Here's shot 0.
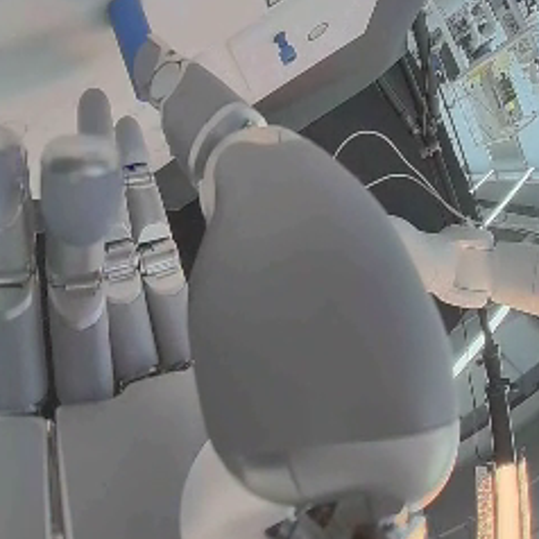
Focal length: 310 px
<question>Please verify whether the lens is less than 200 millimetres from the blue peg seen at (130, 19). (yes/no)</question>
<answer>yes</answer>
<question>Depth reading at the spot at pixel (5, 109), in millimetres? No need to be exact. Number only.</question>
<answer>122</answer>
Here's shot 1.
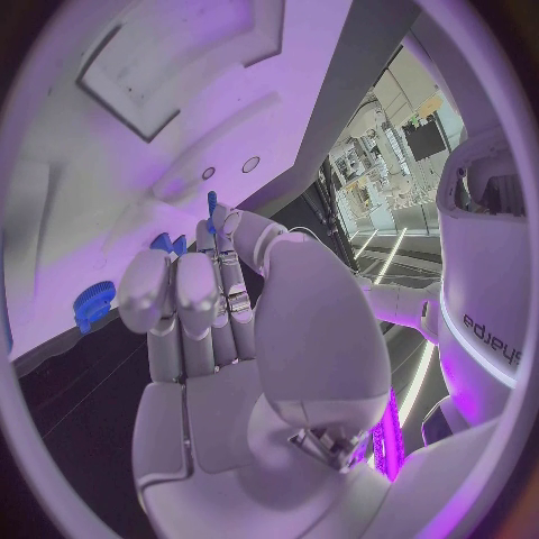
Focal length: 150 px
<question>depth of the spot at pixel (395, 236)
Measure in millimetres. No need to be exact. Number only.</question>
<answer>3079</answer>
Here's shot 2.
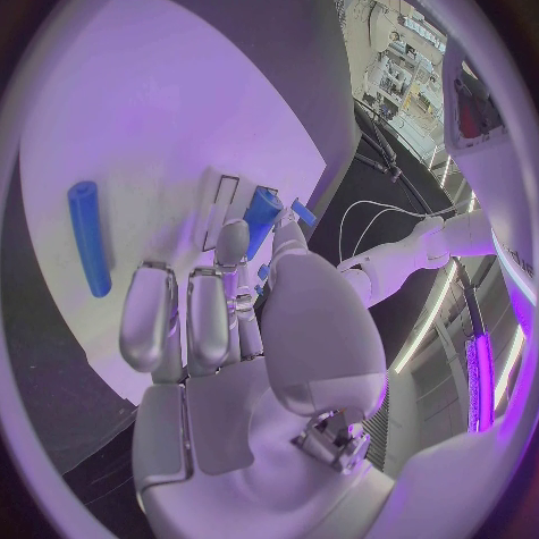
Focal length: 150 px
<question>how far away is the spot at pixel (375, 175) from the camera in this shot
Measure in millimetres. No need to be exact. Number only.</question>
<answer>540</answer>
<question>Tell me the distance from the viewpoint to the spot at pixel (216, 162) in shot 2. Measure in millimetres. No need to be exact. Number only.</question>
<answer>96</answer>
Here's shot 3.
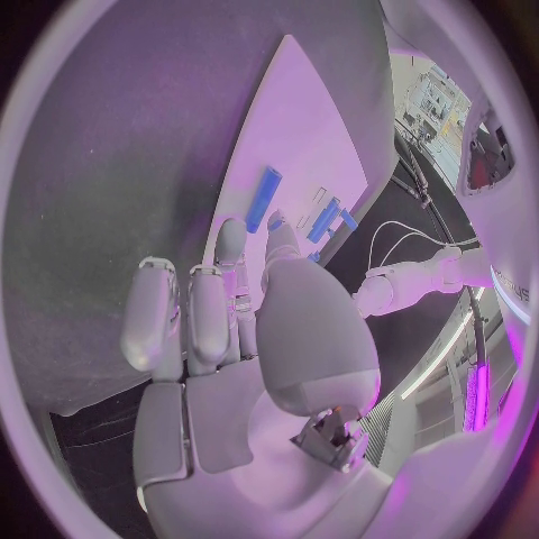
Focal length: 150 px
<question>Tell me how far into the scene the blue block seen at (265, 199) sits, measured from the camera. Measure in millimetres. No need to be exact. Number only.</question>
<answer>117</answer>
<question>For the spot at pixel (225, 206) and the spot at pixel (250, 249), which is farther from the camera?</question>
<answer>spot at pixel (250, 249)</answer>
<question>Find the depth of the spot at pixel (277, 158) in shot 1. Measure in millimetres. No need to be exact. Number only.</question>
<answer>187</answer>
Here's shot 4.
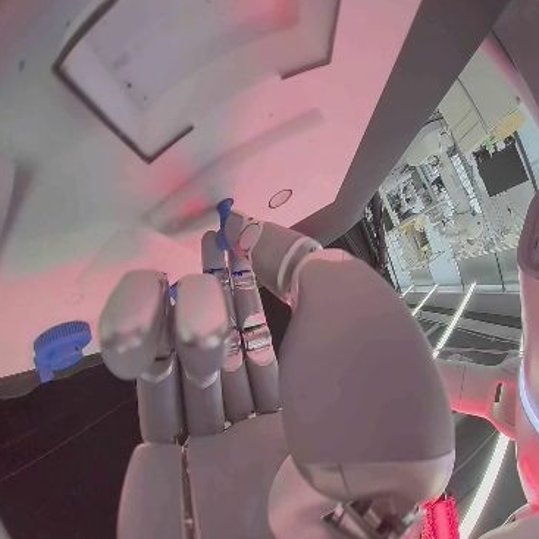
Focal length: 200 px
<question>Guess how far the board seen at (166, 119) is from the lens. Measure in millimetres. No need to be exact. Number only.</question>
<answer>48</answer>
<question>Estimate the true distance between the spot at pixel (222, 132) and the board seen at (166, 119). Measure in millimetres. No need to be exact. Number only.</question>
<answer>38</answer>
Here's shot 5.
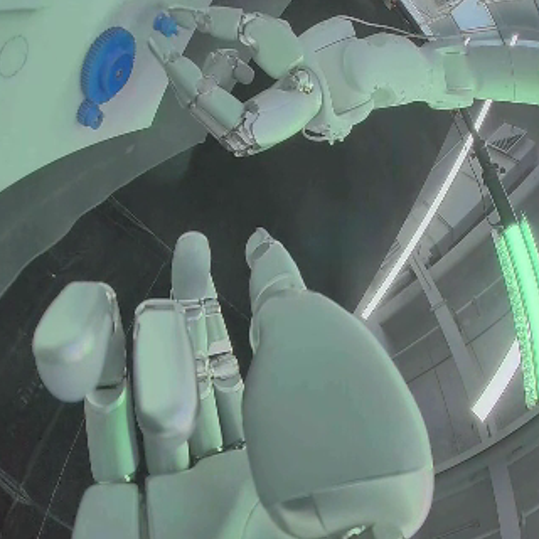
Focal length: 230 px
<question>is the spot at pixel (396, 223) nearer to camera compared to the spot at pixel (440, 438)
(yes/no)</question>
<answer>yes</answer>
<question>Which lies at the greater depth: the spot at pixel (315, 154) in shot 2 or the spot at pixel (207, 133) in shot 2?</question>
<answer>spot at pixel (315, 154) in shot 2</answer>
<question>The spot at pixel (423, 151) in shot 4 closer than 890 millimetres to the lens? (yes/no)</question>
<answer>no</answer>
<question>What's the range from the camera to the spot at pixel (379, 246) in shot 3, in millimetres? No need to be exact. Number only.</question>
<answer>626</answer>
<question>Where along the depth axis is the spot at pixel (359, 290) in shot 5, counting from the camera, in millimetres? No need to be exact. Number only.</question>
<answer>1158</answer>
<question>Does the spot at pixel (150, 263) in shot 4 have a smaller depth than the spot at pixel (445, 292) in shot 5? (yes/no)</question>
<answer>yes</answer>
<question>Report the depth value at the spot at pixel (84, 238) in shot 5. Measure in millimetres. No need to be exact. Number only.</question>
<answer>650</answer>
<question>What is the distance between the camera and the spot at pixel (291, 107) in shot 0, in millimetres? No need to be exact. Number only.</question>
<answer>469</answer>
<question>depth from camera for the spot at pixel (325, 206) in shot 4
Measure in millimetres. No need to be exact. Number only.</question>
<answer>273</answer>
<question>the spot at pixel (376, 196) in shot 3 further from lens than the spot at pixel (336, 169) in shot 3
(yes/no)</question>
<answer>yes</answer>
